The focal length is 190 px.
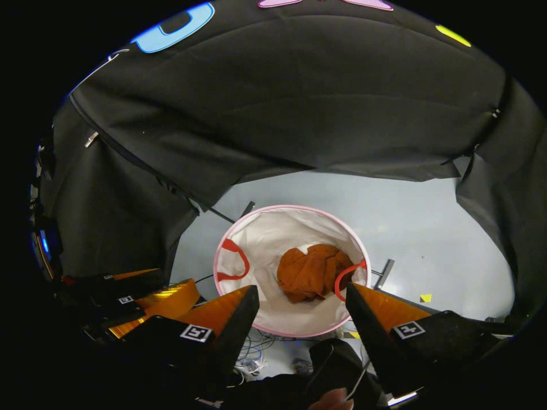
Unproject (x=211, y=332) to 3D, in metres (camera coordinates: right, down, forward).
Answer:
(-0.035, 0.072, 0.067)

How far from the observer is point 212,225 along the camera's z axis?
3.487 ft

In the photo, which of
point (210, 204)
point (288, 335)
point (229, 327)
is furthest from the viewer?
point (210, 204)

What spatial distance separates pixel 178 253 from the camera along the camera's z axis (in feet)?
3.873

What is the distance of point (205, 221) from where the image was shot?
110.7cm

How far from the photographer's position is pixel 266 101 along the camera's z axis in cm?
47.7

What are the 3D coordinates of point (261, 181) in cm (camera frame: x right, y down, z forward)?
(-6.4, -14.3, 96.7)

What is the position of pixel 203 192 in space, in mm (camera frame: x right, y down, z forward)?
(-421, -87, 1039)

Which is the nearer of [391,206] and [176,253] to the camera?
[391,206]

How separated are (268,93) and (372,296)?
1.888 ft

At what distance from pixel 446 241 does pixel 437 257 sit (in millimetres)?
83

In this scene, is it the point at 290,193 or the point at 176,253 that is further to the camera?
the point at 176,253

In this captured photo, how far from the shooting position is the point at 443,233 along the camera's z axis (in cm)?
47.7

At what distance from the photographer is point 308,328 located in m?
0.275

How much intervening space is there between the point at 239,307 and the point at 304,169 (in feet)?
2.548

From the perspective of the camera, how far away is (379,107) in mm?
413

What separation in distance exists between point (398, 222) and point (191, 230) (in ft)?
3.964

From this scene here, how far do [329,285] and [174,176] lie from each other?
921mm

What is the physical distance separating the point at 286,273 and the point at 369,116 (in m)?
0.619

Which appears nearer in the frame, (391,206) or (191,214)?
(391,206)

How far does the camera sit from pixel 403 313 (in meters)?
0.070

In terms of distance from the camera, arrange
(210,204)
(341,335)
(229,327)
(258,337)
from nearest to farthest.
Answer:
(229,327) < (341,335) < (258,337) < (210,204)

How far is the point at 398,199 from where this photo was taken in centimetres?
61.6
